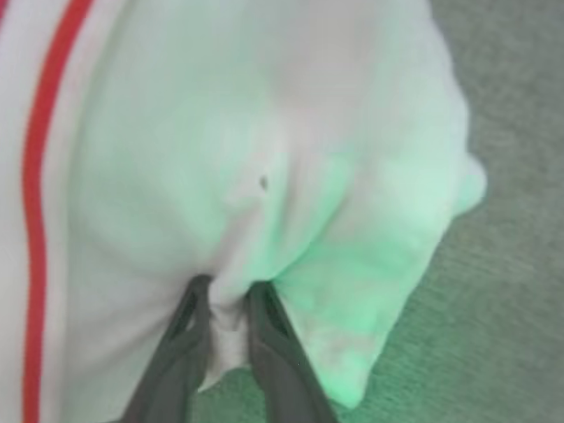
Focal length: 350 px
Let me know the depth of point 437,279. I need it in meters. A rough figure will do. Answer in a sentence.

From the viewpoint of this photo, point 437,279 is 0.09 m away.

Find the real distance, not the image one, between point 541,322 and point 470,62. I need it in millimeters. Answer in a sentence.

Point 541,322 and point 470,62 sit about 71 mm from each other.

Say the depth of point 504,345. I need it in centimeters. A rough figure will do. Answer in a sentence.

The z-distance from the camera to point 504,345 is 10 cm.

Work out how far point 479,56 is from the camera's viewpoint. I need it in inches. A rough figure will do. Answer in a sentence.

Looking through the camera, point 479,56 is about 3 in away.

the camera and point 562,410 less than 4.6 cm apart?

no

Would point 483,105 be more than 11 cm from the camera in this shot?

no

